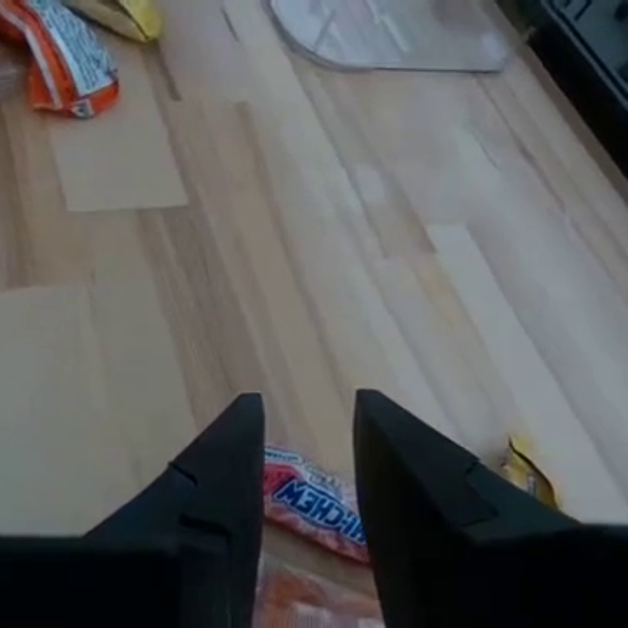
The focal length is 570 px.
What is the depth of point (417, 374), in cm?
19.3
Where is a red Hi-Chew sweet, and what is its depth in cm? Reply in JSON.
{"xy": [311, 506], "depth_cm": 15.0}
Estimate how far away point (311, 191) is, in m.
0.220
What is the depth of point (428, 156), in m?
0.256
